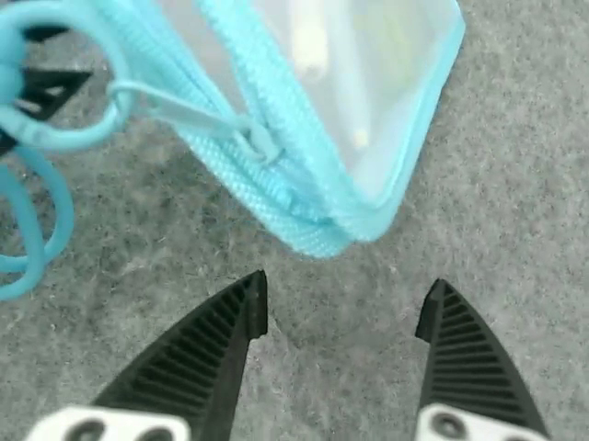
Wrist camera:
The surface at column 512, row 142 and the surface at column 145, row 224 sit about 7.8 inches from each other.
Of the surface at column 105, row 258 and the surface at column 133, row 394, the more distant from the viewpoint is the surface at column 105, row 258.
The distance separating the surface at column 274, row 256 and the surface at column 133, row 394 is roughly 4.9 inches.
